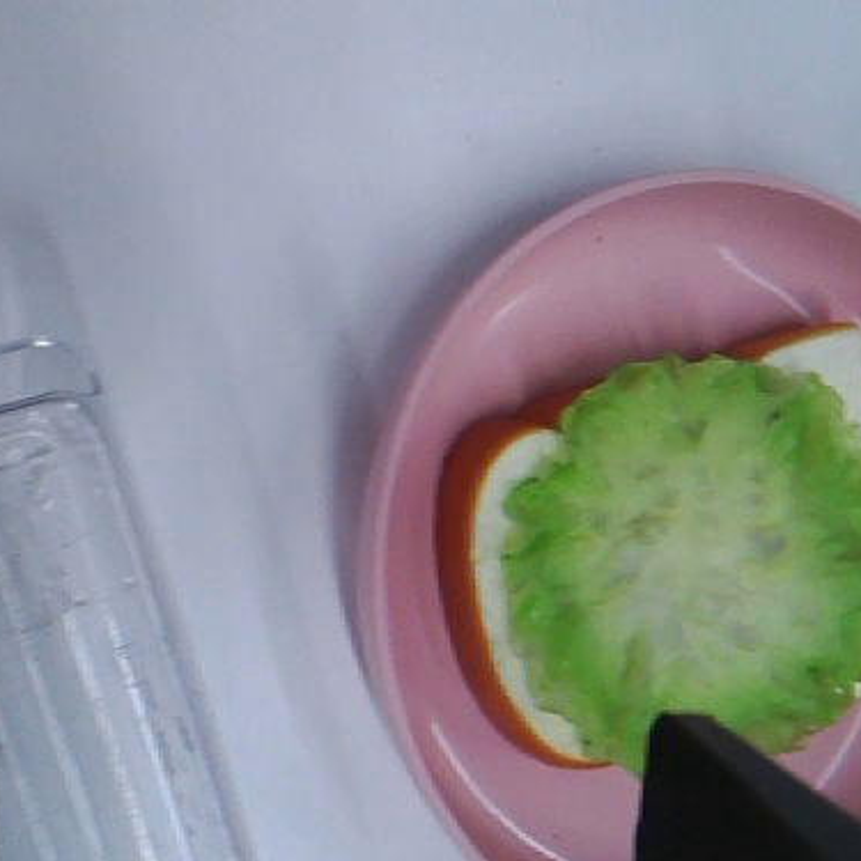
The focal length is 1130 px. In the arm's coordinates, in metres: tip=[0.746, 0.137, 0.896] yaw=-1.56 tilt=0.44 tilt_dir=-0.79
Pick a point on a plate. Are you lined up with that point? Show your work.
Plate: pixel (685, 262)
Going straight down, the gripper lands at: (82, 588)
Offset right in the image ≈ 0.165 m
Offset up in the image ≈ 0.086 m
Image right, in the arm's axes = (cos(yaw), sin(yaw)) = (cos(-1.56), sin(-1.56)) = (0.011, -1.000)
Image up, in the arm's axes = (-sin(yaw), cos(yaw)) = (1.000, 0.011)
Move = offset right * image right + offset up * image up = 0.165 * (0.011, -1.000) + 0.086 * (1.000, 0.011) = (0.088, -0.164) m
Target = tip + move = (0.746, 0.137) + (0.088, -0.164) = (0.834, -0.027) m
Distance to move = sqrt(0.088^2 + (-0.164)^2) = 0.186 m
Lined up (within 0.02 m)? 0.186 >= 0.02, so no
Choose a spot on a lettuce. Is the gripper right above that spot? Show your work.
Lettuce: pixel (706, 556)
Going straight down, the gripper lands at: (82, 588)
Offset right in the image ≈ 0.157 m
Offset up in the image ≈ 0.007 m
Image right, in the arm's axes = (cos(yaw), sin(yaw)) = (cos(-1.56), sin(-1.56)) = (0.011, -1.000)
Image up, in the arm's axes = (-sin(yaw), cos(yaw)) = (1.000, 0.011)
Move = offset right * image right + offset up * image up = 0.157 * (0.011, -1.000) + 0.007 * (1.000, 0.011) = (0.009, -0.157) m
Target = tip + move = (0.746, 0.137) + (0.009, -0.157) = (0.755, -0.020) m
Distance to move = sqrt(0.009^2 + (-0.157)^2) = 0.157 m
Lined up (within 0.02 m)? 0.157 >= 0.02, so no
